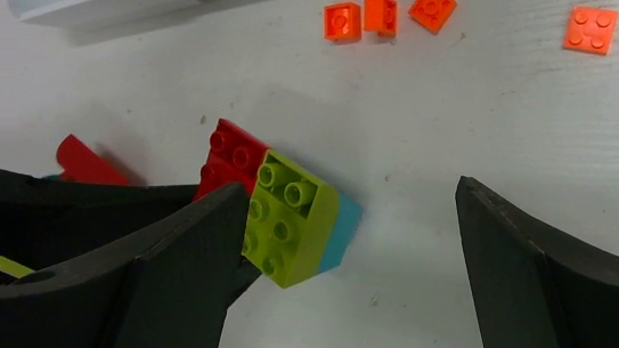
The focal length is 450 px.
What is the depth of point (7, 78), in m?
0.37
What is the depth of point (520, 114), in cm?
18.5
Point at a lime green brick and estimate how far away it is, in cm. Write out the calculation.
Position in the image: (292, 210)
Opposite edges: (267, 275), (306, 170)
Apparent span = √((306 - 267)² + (275 - 170)²) = 112 px
Actual span ≈ 4.6 cm
Depth = focal length × actual span / apparent span = 450 × 4.6 / 112 = 18.5 cm
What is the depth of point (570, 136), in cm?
17.6
